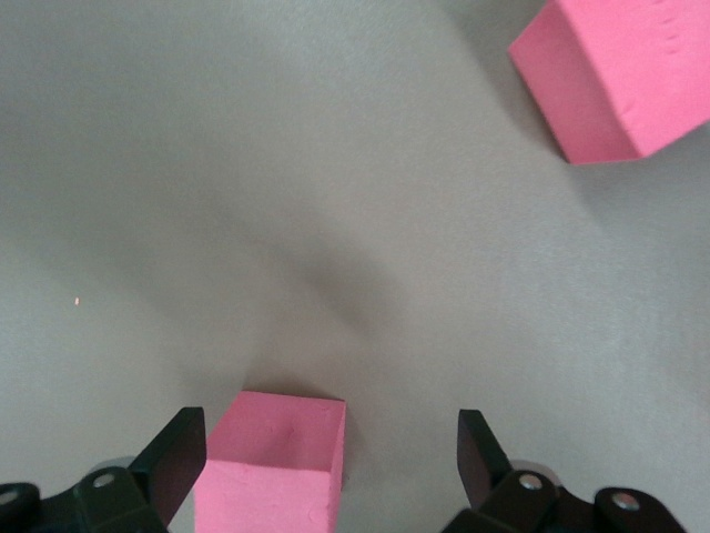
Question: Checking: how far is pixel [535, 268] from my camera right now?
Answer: Close to 21.2 centimetres.

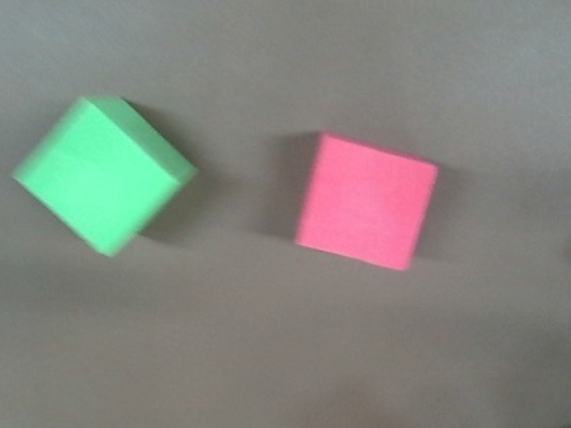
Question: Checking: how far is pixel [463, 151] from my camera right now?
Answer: Close to 36.6 centimetres.

